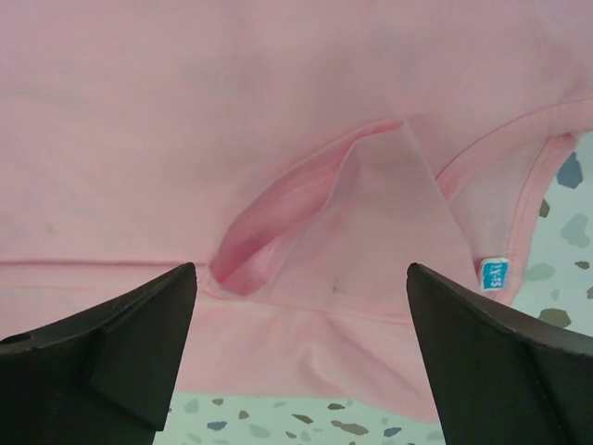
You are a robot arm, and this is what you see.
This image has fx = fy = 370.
Moving the blue tag at (493, 268) which way, left or right, would make it more off-centre in the picture?
Right
If the gripper needs to reach the blue tag at (493, 268), does it go right or left from the camera's viewpoint?
Right
